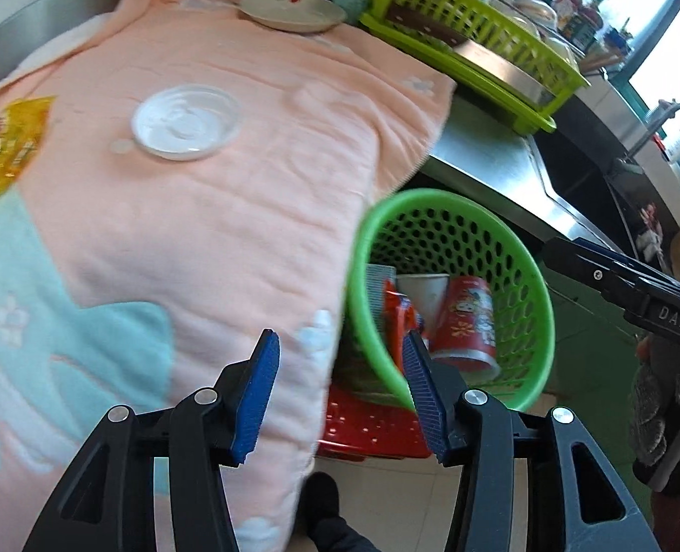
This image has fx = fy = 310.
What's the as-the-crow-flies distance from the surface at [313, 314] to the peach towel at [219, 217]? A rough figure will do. The Euclidean distance from the surface at [313, 314] to the peach towel at [219, 217] measures 94 mm.
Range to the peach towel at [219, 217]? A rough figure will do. The peach towel at [219, 217] sits 201 mm from the camera.
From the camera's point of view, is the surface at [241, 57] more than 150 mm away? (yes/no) Yes
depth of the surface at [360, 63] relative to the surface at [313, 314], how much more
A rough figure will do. Behind the surface at [313, 314], at a greater camera distance, sits the surface at [360, 63], by 144 mm.
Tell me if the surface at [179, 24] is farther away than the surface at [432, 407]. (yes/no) Yes
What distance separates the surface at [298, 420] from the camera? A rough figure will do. The distance from the camera to the surface at [298, 420] comes out to 165 mm.
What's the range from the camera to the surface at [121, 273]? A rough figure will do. The depth at the surface at [121, 273] is 162 mm.
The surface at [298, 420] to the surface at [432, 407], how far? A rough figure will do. Measured in 3D, the distance from the surface at [298, 420] to the surface at [432, 407] is 110 mm.
